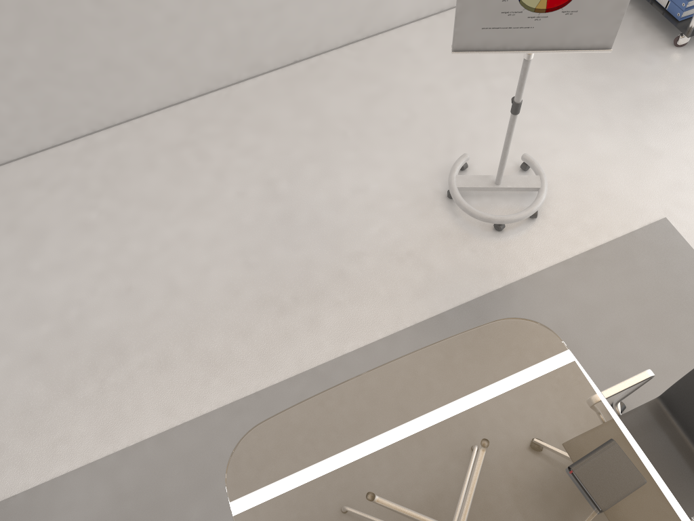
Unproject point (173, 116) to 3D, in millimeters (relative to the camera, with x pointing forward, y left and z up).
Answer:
(3951, 1138, 947)

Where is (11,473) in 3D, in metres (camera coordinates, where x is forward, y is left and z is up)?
(2.85, 1.59, -1.01)

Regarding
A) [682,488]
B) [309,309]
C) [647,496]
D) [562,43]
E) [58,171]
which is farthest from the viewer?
[58,171]

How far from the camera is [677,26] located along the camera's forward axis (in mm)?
3853

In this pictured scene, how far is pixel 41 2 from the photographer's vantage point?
3147mm

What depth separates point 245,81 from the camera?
13.3ft

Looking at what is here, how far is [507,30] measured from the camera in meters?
2.47

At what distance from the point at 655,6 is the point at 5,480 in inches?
184

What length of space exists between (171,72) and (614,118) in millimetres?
2765

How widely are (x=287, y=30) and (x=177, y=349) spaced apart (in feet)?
7.07

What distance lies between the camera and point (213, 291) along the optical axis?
3.27 m

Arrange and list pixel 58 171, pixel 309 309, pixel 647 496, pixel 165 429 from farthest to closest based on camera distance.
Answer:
pixel 58 171
pixel 309 309
pixel 165 429
pixel 647 496

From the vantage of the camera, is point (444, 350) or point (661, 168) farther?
point (661, 168)

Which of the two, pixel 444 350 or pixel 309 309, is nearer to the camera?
pixel 444 350

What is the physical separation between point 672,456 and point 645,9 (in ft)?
10.5

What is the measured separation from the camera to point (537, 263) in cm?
321

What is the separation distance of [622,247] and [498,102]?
1.22 meters

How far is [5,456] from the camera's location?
2887 mm

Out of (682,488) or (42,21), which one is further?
(42,21)

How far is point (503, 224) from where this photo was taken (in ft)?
10.8

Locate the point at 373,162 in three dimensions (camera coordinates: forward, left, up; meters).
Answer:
(3.64, -0.16, 0.59)

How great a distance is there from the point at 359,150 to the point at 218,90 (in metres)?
1.11

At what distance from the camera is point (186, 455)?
282 cm
